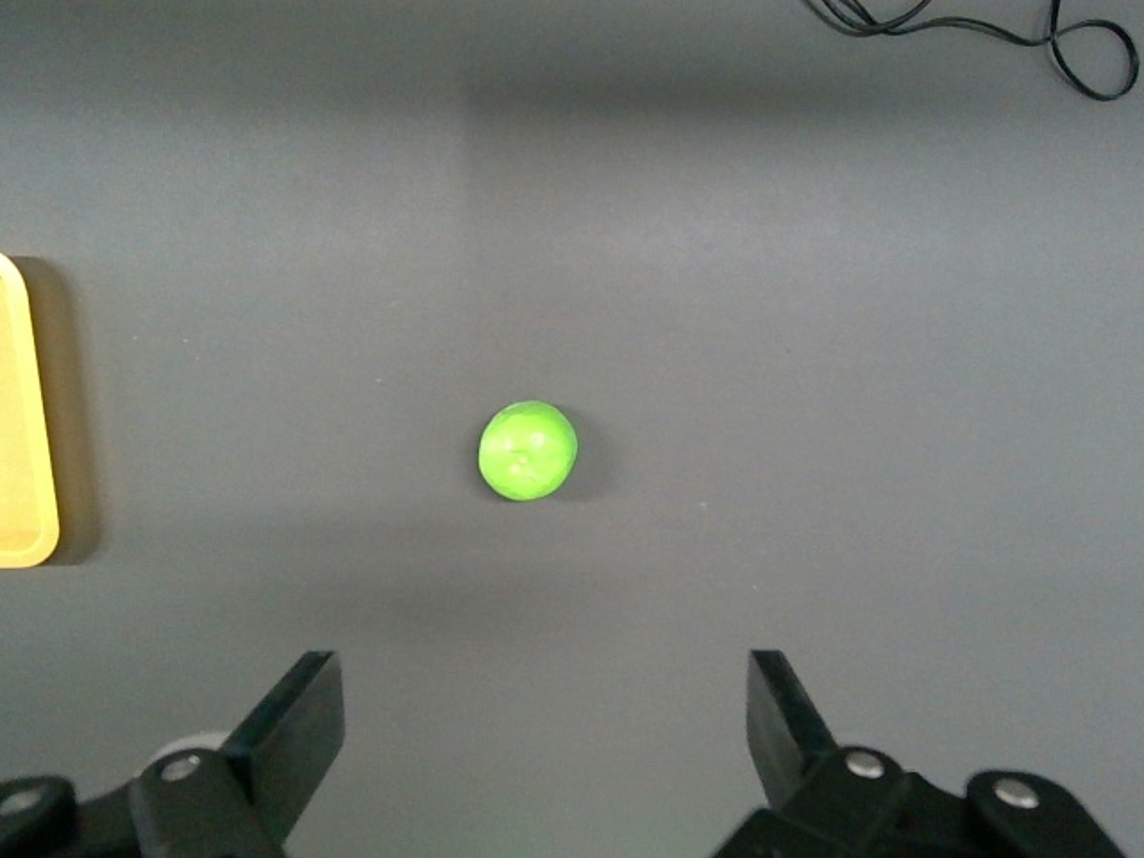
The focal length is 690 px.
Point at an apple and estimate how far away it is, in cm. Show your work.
Location: (529, 451)
Edge pixels: (478, 451), (578, 451)
Apparent span = 578 − 478 = 100 px
Physical span ≈ 7.7 cm
Depth = focal length × physical span ÷ apparent span = 690 × 7.7 ÷ 100 = 53.1 cm
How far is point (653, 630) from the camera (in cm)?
60.9
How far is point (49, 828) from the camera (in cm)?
9.4
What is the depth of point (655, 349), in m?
0.569
